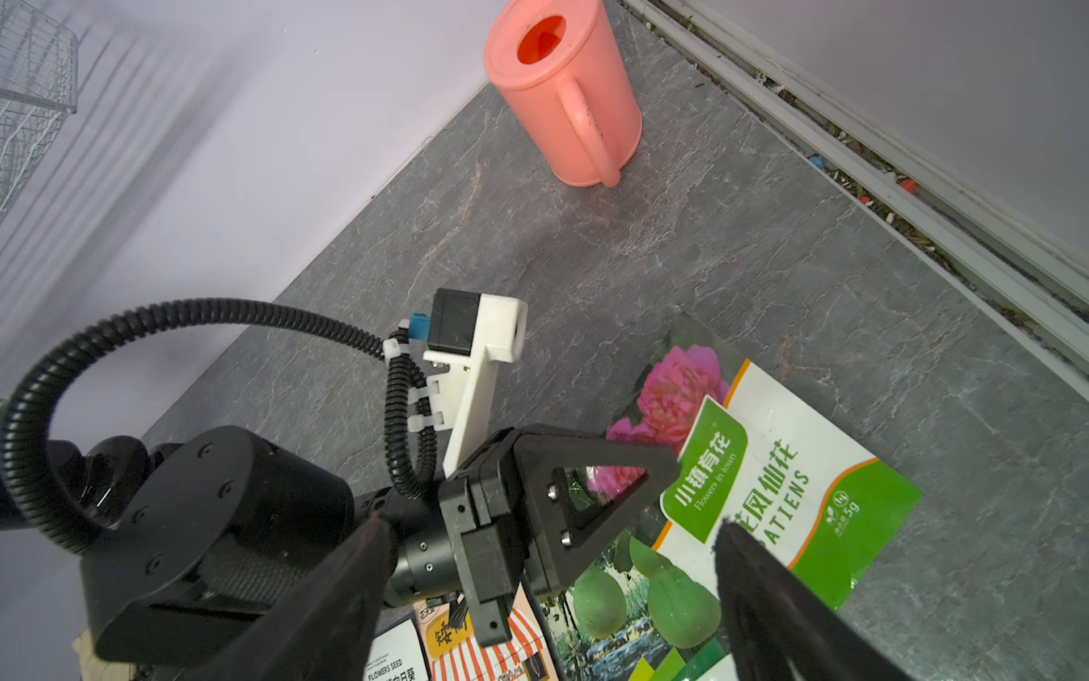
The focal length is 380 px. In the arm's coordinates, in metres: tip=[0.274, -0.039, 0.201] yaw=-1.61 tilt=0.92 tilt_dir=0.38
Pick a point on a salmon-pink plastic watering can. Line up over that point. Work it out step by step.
Salmon-pink plastic watering can: pixel (553, 64)
Where the gripper would land: (647, 518)
Offset right in the picture: about -0.034 m
Offset up in the picture: about 0.257 m
Picture right, in the arm's axes = (cos(yaw), sin(yaw)) = (cos(-1.61), sin(-1.61)) = (-0.039, -0.999)
Picture up, in the arm's axes = (-sin(yaw), cos(yaw)) = (0.999, -0.039)
Move = offset right * picture right + offset up * picture up = -0.034 * (-0.039, -0.999) + 0.257 * (0.999, -0.039) = (0.258, 0.024) m
New position = tip + move = (0.274, -0.039) + (0.258, 0.024) = (0.532, -0.015) m
Distance to move = sqrt(0.258^2 + 0.024^2) = 0.259 m
Already lined up (within 0.02 m)? 0.259 >= 0.02, so no
